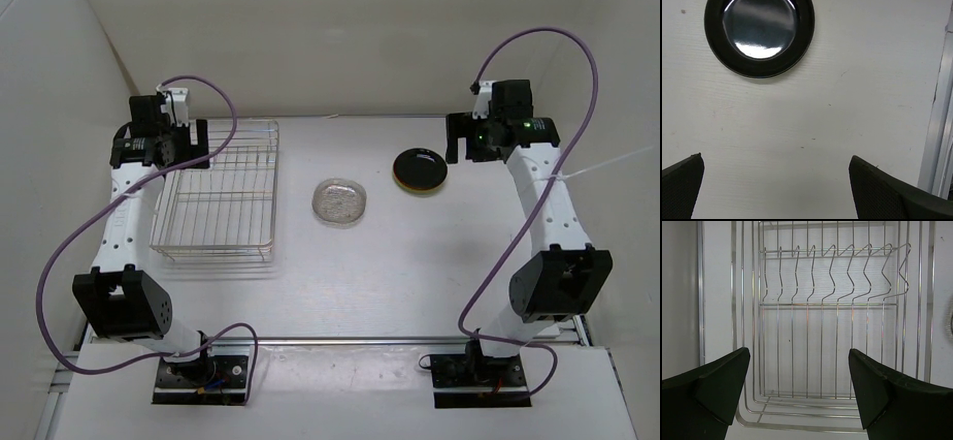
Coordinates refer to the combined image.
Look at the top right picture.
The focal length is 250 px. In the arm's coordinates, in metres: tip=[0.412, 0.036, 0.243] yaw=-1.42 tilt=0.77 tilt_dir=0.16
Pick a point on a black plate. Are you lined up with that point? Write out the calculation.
Black plate: pixel (758, 24)
Where the gripper would land if lowered vertically: (784, 127)
Offset right in the picture ≈ -0.036 m
Offset up in the picture ≈ 0.145 m
Picture right, in the arm's axes = (cos(yaw), sin(yaw)) = (cos(-1.42), sin(-1.42)) = (0.150, -0.989)
Picture up, in the arm's axes = (-sin(yaw), cos(yaw)) = (0.989, 0.150)
Move = offset right × picture right + offset up × picture up = -0.036 × (0.150, -0.989) + 0.145 × (0.989, 0.150) = (0.138, 0.057) m
New position = tip + move = (0.412, 0.036) + (0.138, 0.057) = (0.550, 0.093) m
Distance to move = √(0.138² + 0.057²) = 0.149 m
Lined up (within 0.02 m)? 0.149 ≥ 0.02, so no
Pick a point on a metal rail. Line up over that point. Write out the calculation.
Metal rail: pixel (945, 104)
Where the gripper would land if lowered vertically: (784, 127)
Offset right in the picture ≈ 0.253 m
Offset up in the picture ≈ 0.035 m
Picture right, in the arm's axes = (cos(yaw), sin(yaw)) = (cos(-1.42), sin(-1.42)) = (0.150, -0.989)
Picture up, in the arm's axes = (-sin(yaw), cos(yaw)) = (0.989, 0.150)
Move = offset right × picture right + offset up × picture up = 0.253 × (0.150, -0.989) + 0.035 × (0.989, 0.150) = (0.073, -0.245) m
New position = tip + move = (0.412, 0.036) + (0.073, -0.245) = (0.485, -0.209) m
Distance to move = √(0.073² + (-0.245)²) = 0.256 m
Already lined up (within 0.02 m)? 0.256 ≥ 0.02, so no
